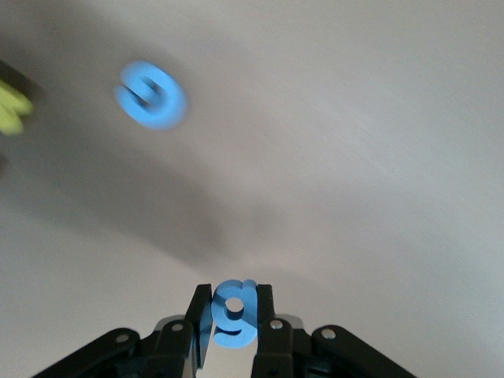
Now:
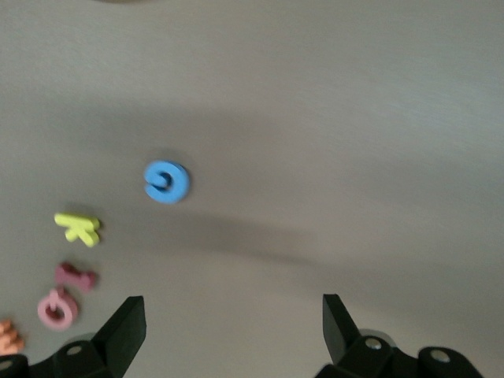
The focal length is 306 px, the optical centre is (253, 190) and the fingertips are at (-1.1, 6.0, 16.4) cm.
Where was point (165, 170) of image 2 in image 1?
[156, 81]
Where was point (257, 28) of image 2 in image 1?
out of view
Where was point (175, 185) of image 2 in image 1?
[162, 106]
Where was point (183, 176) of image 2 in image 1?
[179, 100]
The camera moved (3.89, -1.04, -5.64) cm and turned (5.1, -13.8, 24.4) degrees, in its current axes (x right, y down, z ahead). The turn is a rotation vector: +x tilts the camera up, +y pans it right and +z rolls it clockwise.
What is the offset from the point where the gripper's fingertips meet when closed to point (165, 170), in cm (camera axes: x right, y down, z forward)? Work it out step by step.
Match in image 1: (156, 81)
Lens distortion: small
Corrected for the turn = (156, 81) rotated by (-5.1, 13.8, -24.4) degrees = (204, 146)
Shift in x = 204 - 165 = 39 px
Pixels from centre = 204 - 253 = -49 px
Depth = (focal length · move right - pixels from centre · move ahead) / shift = (306 · 3.89 - (-49) · (-5.64)) / 39 = (1190.34 - 276.36) / 39 = 913.98 / 39 = 23.4 cm
Right of the camera = (x - centre x) · depth / focal length = (165 - 253) · 23.4 / 306 = -6.7 cm
Down from the camera = (y - centre y) · depth / focal length = (170 - 190) · 23.4 / 306 = -1.5 cm
Offset = (right, down, depth) - fingertips = (-6.7, -1.5, 23.4) - (-1.1, 6.0, 16.4) = (-5.6, -7.5, 7.0) cm
Between the fingers? no
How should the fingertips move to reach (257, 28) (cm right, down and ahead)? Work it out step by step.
Match in image 1: out of view, so can't triangulate
Estimated depth ≈ 20.6 cm
Right of the camera = (x - centre x) · depth / focal length = (257 - 253) · 20.6 / 306 = 0.3 cm
Down from the camera = (y - centre y) · depth / focal length = (28 - 190) · 20.6 / 306 = -10.9 cm
Offset = (right, down, depth) - fingertips = (0.3, -10.9, 20.6) - (-1.1, 6.0, 16.4) = (1.4, -16.9, 4.2) cm
Between the fingers? no
